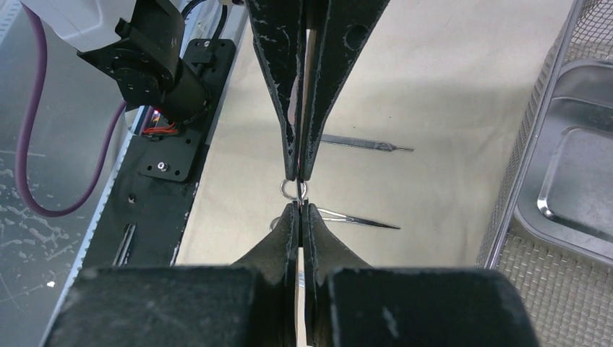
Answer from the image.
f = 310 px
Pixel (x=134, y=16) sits 10.0 in from the camera.
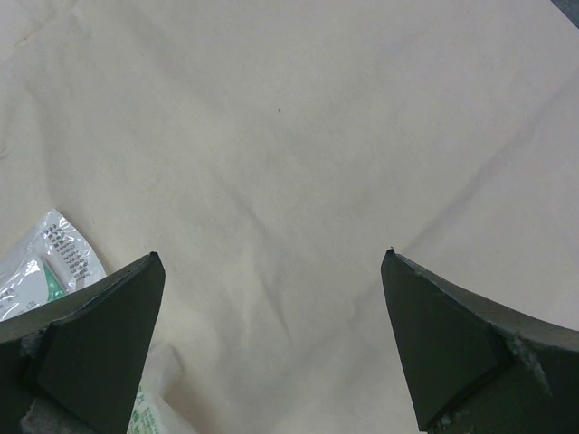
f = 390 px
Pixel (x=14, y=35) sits 10.5 in from the camera.
